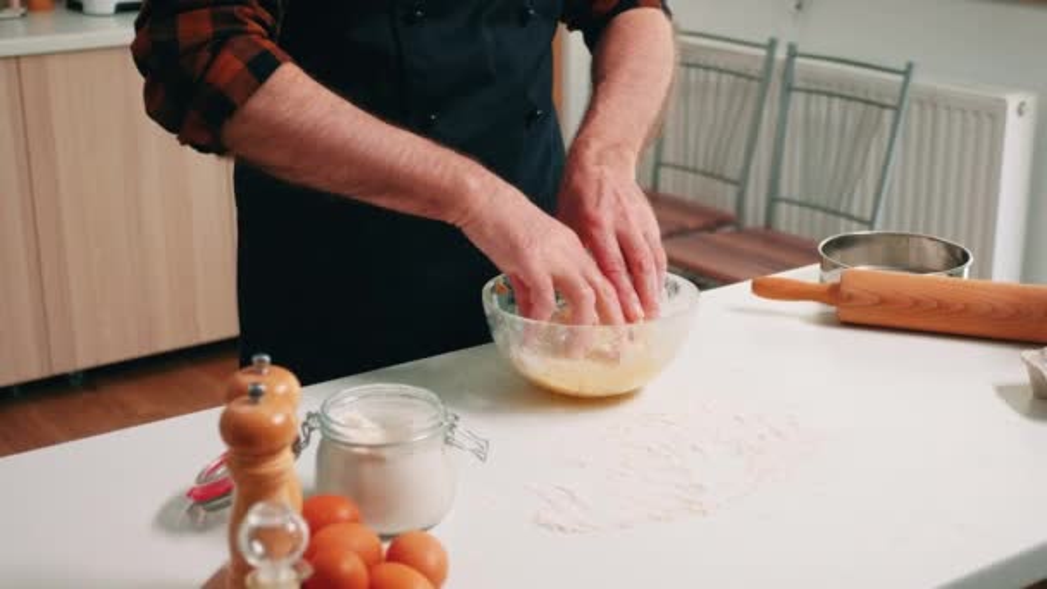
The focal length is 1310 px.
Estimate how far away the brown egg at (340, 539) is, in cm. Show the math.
Endpoints: (310, 539), (384, 548)
Physical size ≈ 4.8 cm
Apparent size = √((384 - 310)² + (548 - 539)²) = 75 px
Distance from the camera = focal length · physical size / apparent size = 1310 · 4.8 / 75 = 83.8 cm
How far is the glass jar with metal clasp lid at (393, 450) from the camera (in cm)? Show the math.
Endpoints: (307, 412), (448, 512)
Physical size ≈ 13.0 cm
Apparent size = √((448 - 307)² + (512 - 412)²) = 173 px
Distance from the camera = focal length · physical size / apparent size = 1310 · 13.0 / 173 = 98.4 cm
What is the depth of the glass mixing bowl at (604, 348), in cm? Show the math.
Endpoints: (482, 303), (698, 301)
Physical size ≈ 20.4 cm
Apparent size = √((698 - 482)² + (303 - 301)²) = 216 px
Distance from the camera = focal length · physical size / apparent size = 1310 · 20.4 / 216 = 123.7 cm
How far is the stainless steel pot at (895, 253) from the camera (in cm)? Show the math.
Endpoints: (819, 258), (971, 253)
Physical size ≈ 18.2 cm
Apparent size = √((971 - 819)² + (258 - 253)²) = 152 px
Distance from the camera = focal length · physical size / apparent size = 1310 · 18.2 / 152 = 156.9 cm
